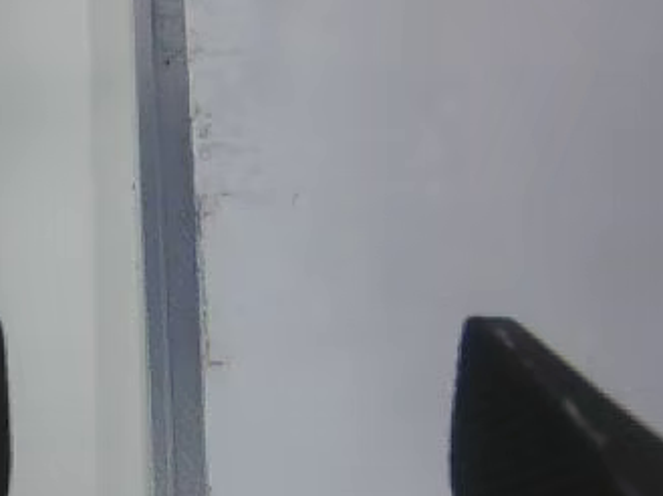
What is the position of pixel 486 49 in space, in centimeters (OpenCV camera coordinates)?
(5.2, -6.7, 33.7)

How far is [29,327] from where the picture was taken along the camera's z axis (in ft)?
1.009

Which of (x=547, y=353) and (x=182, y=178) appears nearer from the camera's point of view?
(x=547, y=353)

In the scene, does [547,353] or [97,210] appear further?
[97,210]

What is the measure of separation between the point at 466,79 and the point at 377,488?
13.3 cm

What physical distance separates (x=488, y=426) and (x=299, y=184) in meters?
0.216

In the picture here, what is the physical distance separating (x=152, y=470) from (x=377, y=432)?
0.069m

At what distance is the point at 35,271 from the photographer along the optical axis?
310mm

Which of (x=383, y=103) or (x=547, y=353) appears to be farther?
(x=383, y=103)

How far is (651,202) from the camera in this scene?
0.337 metres

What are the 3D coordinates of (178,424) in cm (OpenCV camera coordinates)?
(-4.7, 5.4, 30.8)

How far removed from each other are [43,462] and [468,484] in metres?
0.214

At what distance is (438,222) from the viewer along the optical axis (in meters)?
0.327

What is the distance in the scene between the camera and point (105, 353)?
12.20 inches

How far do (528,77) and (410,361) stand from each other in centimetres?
10.2

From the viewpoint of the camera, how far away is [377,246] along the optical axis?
32.3 cm

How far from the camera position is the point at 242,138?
0.322 meters

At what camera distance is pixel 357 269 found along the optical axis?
32.1 centimetres

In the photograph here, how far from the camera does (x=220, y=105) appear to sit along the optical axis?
322mm

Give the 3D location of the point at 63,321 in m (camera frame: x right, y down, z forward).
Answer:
(-0.084, 0.023, 0.309)
